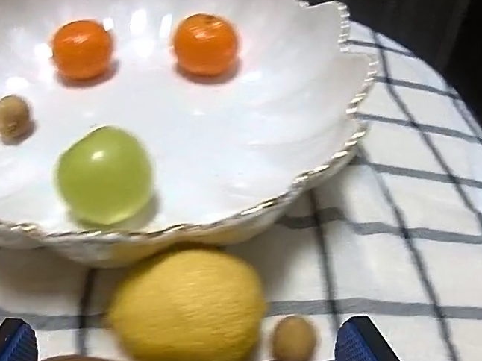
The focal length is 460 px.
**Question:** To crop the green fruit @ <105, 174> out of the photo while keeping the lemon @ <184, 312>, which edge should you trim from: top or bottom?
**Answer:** top

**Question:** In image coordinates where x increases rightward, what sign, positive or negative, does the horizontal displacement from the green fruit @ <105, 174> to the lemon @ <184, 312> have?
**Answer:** positive

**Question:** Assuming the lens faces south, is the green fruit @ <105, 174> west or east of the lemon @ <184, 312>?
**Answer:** east

